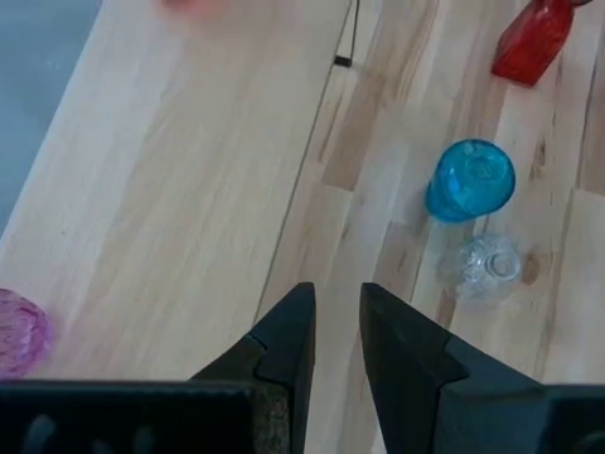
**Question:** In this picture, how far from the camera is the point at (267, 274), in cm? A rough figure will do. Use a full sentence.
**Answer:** In this image, the depth of the point at (267, 274) is roughly 28 cm.

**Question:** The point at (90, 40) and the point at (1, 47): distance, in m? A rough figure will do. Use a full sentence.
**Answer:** The estimated distance from the point at (1, 47) to the point at (90, 40) is 1.55 m.

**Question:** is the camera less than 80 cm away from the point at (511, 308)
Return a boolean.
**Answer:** True

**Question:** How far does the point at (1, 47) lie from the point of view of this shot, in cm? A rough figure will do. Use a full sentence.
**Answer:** Relative to the camera, the point at (1, 47) sits at a depth of 147 cm.

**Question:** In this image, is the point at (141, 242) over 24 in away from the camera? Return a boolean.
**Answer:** False

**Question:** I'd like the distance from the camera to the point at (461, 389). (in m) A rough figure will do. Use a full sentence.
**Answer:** The point at (461, 389) lies at roughly 0.06 m from the camera.

